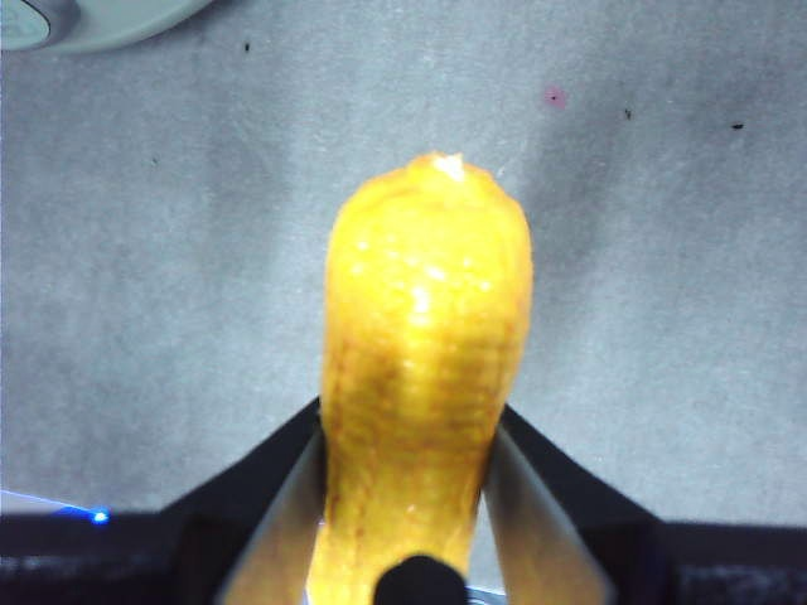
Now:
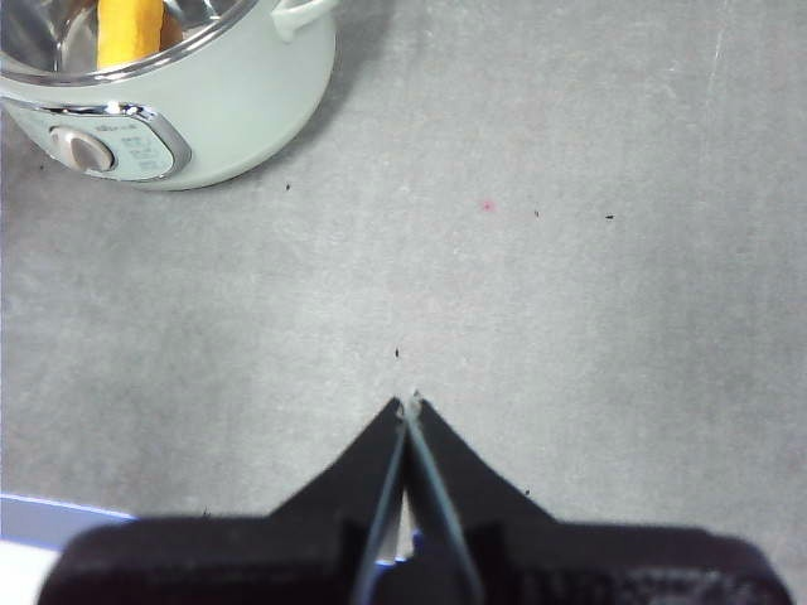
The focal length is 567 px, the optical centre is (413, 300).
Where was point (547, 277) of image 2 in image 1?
[633, 220]
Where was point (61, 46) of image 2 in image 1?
out of view
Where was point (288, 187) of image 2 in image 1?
[247, 47]
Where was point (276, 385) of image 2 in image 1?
[250, 356]
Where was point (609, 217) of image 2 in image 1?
[737, 127]
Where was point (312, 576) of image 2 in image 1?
on the gripper
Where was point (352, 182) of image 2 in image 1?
[346, 43]
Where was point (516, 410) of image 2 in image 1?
[569, 408]
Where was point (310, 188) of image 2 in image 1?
[282, 52]
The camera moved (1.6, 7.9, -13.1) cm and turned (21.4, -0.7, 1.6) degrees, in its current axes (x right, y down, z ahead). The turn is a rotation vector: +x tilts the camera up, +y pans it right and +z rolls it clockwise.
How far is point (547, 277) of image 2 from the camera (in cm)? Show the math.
Same point in image 1: (633, 220)
Lens distortion: small
Corrected for the turn = (633, 220) rotated by (-21.4, 0.7, -1.6) degrees = (645, 428)
Shift in y = 428 − 277 = 151 px
Pixels from centre = 428 − 300 = 128 px
Depth = (focal length × move down − pixels from centre × move ahead) / shift = (567 × 7.9 − 128 × (-13.1)) / 151 = (4479.3 − (-1676.8)) / 151 = 6156.1 / 151 = 40.8 cm
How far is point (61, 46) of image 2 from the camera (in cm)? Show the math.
Same point in image 1: out of view, so can't triangulate
Depth by eye ≈ 44.3 cm
